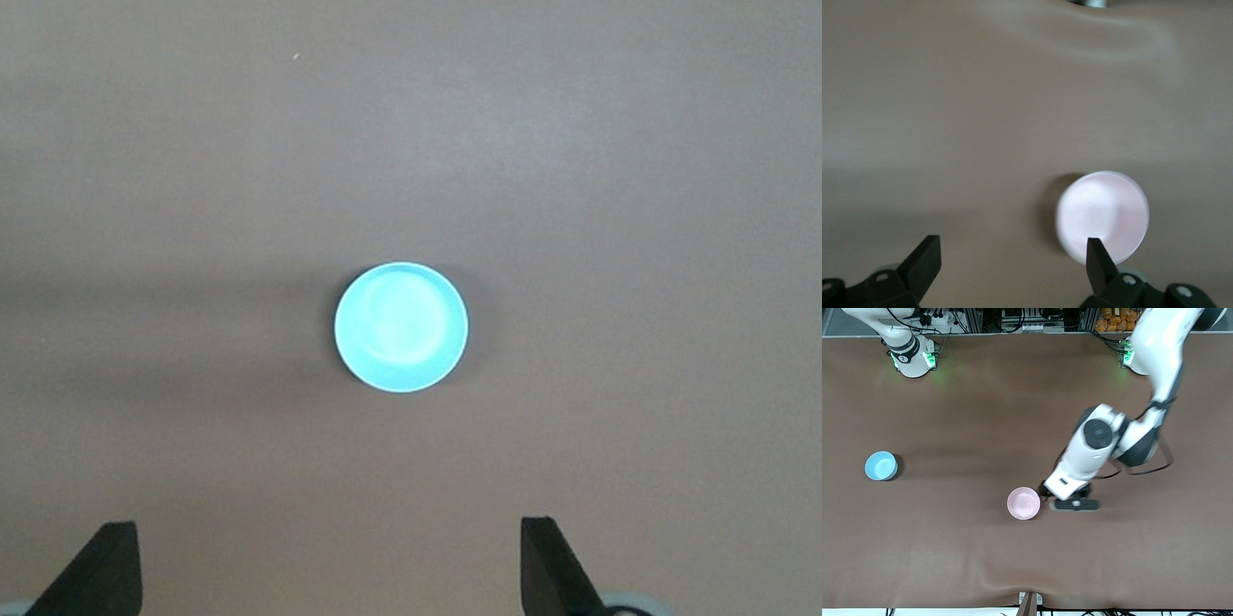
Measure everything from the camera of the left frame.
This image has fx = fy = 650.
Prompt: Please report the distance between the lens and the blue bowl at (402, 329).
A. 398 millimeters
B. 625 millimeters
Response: B

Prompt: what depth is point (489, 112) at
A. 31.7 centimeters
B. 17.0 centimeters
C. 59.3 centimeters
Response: C

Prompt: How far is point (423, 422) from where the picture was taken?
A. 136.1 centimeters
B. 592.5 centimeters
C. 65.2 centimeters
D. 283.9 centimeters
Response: C

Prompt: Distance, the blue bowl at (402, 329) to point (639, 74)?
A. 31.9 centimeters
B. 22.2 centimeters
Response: A

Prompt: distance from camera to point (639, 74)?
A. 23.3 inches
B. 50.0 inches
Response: A

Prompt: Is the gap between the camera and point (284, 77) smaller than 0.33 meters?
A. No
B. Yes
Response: A

